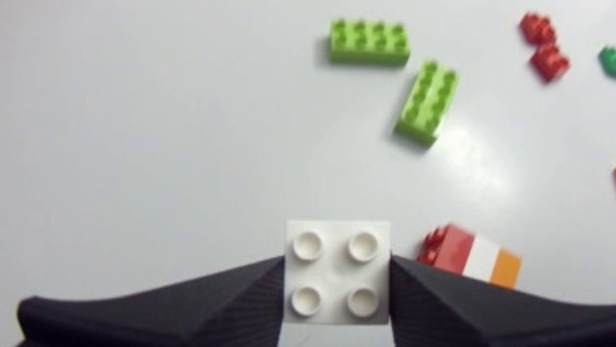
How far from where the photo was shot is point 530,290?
221mm

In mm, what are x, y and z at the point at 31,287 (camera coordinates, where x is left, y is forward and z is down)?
(212, 207, 86)

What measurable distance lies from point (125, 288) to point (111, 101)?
149 mm

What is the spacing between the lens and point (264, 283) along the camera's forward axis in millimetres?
85

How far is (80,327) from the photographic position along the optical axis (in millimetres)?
42

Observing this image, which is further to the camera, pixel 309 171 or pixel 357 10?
pixel 357 10

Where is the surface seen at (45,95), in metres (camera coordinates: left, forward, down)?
(0.243, 0.265, -0.070)

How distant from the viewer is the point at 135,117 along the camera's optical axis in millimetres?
259

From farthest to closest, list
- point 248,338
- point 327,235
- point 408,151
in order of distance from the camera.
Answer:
point 408,151, point 327,235, point 248,338

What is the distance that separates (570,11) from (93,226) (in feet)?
1.828

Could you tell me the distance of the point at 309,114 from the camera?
0.264 metres

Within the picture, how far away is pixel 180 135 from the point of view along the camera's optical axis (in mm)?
255

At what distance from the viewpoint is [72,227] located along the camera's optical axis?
225 millimetres

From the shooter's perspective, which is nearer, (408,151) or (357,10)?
(408,151)

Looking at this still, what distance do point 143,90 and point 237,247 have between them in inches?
5.87

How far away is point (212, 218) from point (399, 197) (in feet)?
0.417

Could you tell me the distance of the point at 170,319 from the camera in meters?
0.051

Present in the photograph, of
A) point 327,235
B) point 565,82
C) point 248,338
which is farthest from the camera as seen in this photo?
point 565,82

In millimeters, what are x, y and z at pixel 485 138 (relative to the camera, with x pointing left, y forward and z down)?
(-141, 264, -28)

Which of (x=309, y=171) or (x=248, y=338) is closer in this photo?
(x=248, y=338)

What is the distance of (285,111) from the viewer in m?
0.264

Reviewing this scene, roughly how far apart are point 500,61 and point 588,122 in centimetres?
11.2

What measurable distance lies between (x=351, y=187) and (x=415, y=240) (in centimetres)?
5.6
